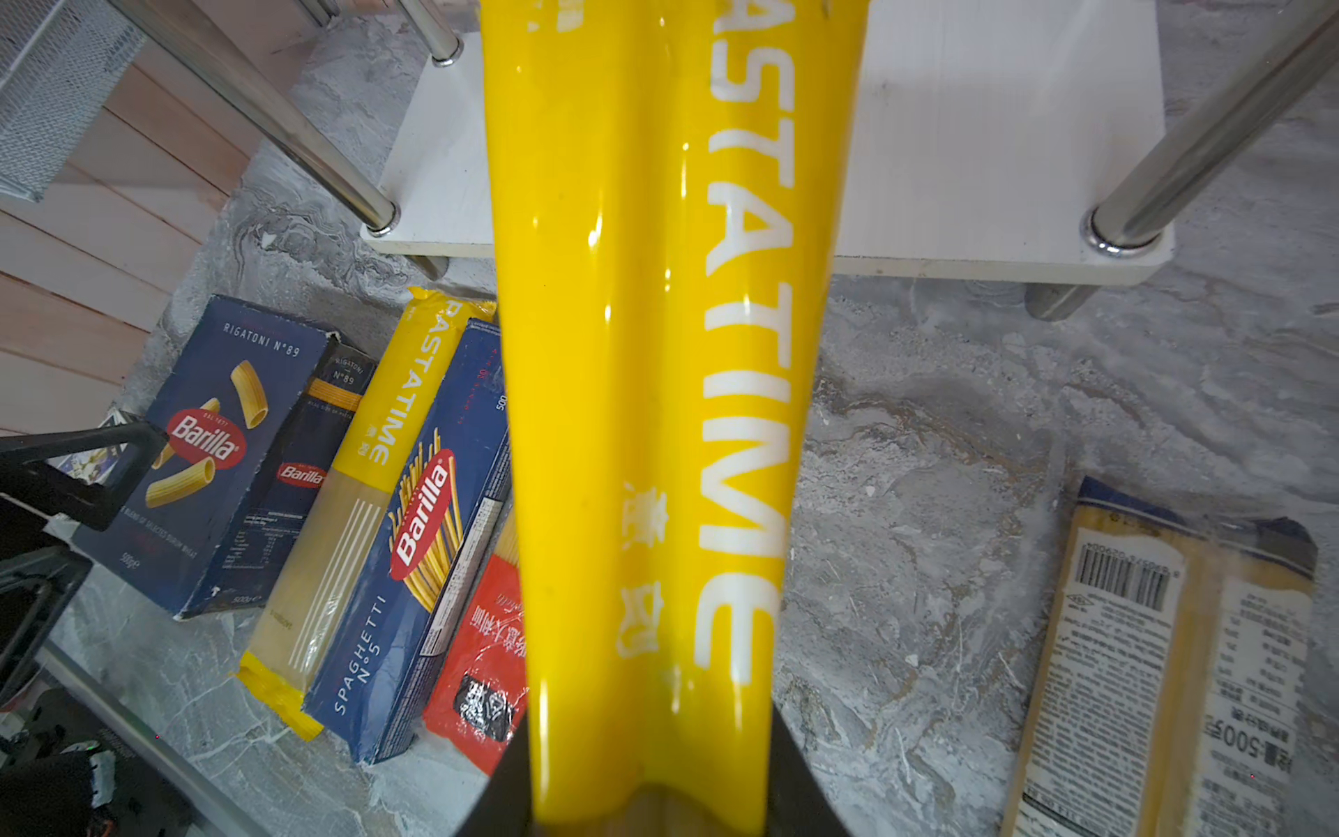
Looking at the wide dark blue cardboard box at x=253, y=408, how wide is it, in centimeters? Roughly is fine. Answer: 15 centimeters, roughly.
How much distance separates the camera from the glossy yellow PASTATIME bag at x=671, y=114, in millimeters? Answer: Somewhere near 61 millimeters.
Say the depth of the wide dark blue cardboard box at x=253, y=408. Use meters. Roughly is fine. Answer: 0.34 meters, roughly.
